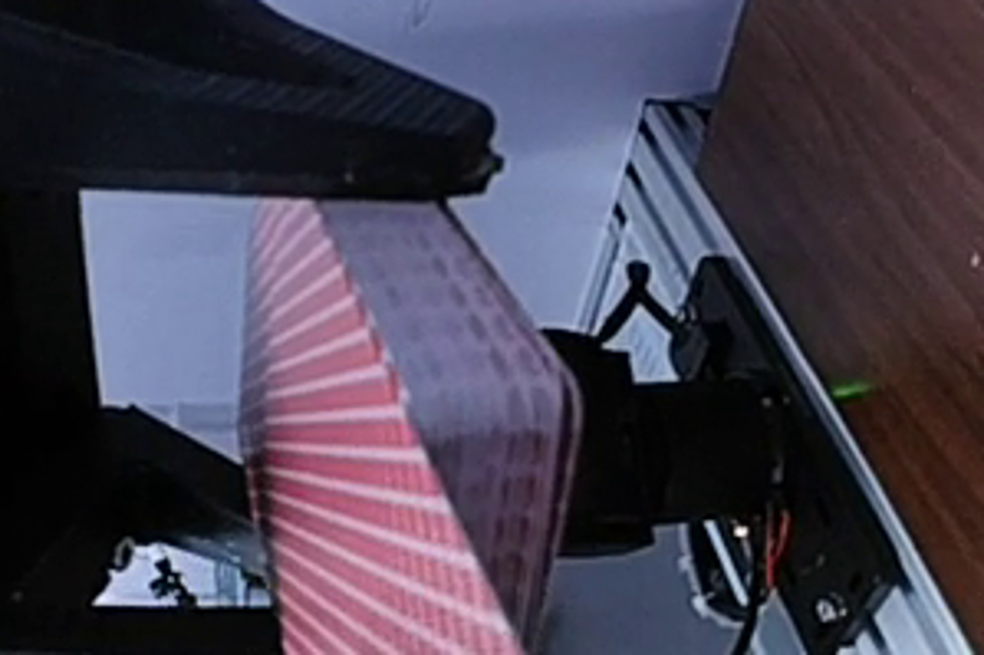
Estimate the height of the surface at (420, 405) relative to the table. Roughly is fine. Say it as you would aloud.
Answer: Twenty-four centimetres.
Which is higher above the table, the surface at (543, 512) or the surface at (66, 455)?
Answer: The surface at (66, 455).
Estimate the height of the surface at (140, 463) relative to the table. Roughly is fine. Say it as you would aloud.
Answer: Twenty-seven centimetres.
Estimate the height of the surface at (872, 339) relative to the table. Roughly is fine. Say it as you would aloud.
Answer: Zero centimetres.
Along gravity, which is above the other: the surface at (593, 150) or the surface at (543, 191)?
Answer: The surface at (543, 191).
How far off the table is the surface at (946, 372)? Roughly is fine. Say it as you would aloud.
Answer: Zero centimetres.
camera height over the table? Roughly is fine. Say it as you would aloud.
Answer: Twenty-six centimetres.
